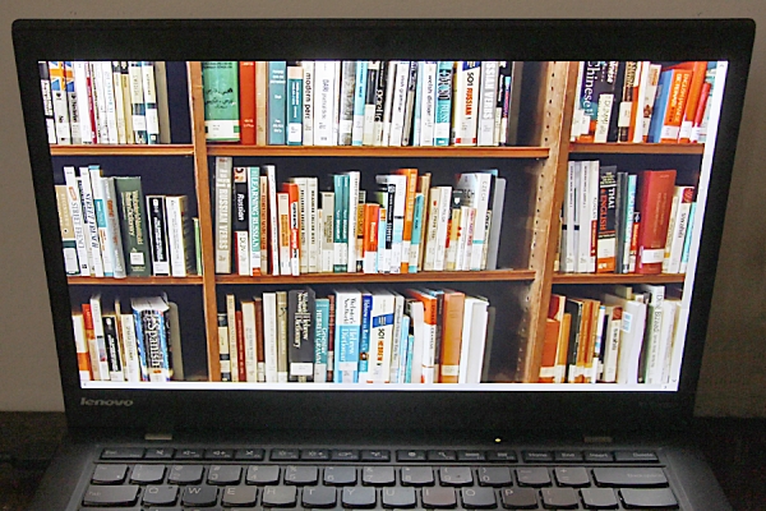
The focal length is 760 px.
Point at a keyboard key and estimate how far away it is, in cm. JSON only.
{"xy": [630, 477], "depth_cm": 36.4}
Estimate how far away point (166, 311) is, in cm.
38.4
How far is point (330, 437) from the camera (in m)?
0.386
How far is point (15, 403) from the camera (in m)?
0.487
